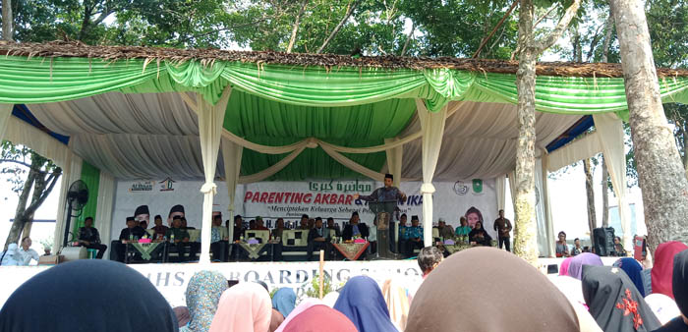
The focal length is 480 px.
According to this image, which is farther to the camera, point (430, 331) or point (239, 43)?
point (239, 43)

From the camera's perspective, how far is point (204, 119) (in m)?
6.92

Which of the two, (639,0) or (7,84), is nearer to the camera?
(639,0)

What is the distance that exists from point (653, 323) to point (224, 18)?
505 inches

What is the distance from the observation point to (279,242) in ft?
27.8

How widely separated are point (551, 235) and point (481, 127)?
3046mm

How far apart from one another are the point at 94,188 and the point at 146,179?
118 cm

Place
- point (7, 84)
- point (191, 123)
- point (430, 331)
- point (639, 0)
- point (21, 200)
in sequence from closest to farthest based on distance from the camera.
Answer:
1. point (430, 331)
2. point (639, 0)
3. point (7, 84)
4. point (191, 123)
5. point (21, 200)

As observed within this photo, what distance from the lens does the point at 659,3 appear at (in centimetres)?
1245

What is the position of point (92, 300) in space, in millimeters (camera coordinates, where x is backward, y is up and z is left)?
(-1015, -284, 532)

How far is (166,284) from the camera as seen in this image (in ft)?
18.3

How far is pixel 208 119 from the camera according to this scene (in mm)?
6902

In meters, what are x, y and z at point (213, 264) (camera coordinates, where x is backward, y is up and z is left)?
(-5.95, -1.23, 1.62)

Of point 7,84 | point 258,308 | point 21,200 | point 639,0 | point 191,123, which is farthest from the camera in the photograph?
point 21,200

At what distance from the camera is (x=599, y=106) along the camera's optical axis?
6801mm

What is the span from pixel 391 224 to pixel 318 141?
2943mm

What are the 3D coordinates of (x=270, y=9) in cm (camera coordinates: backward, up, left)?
(-1362, 446, 208)

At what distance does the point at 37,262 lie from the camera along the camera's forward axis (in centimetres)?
835

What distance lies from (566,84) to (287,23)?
8.88 metres

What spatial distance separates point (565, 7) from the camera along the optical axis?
6.53 m

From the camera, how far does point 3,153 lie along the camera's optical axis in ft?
41.2

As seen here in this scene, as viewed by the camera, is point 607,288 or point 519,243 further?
point 519,243

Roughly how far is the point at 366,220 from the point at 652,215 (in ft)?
25.8
